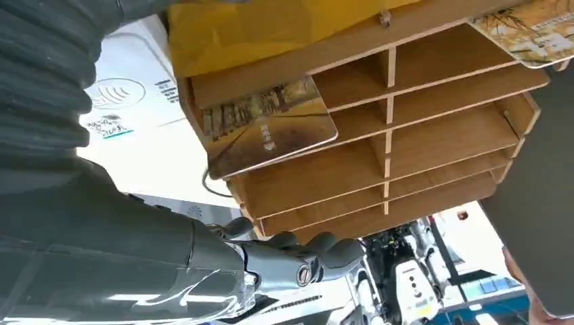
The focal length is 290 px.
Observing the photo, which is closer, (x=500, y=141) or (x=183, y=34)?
(x=183, y=34)

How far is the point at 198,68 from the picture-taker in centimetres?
14.0

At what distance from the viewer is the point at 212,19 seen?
14.7 cm

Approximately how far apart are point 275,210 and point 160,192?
0.272m

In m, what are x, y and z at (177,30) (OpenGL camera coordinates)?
(-0.056, 0.068, -0.147)

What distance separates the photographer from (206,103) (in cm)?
13.6

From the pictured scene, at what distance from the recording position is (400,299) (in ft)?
5.905

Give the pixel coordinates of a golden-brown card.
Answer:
(270, 124)

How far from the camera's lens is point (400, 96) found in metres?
0.177

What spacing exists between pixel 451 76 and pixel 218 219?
4.700 feet

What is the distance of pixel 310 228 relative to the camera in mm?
245

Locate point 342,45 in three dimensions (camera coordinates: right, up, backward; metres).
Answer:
(0.025, 0.055, -0.134)

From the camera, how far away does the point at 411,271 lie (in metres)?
1.850

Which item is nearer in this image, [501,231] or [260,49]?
[260,49]

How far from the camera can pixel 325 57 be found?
133 millimetres

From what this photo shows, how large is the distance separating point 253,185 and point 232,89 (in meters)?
0.097

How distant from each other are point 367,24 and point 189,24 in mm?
88
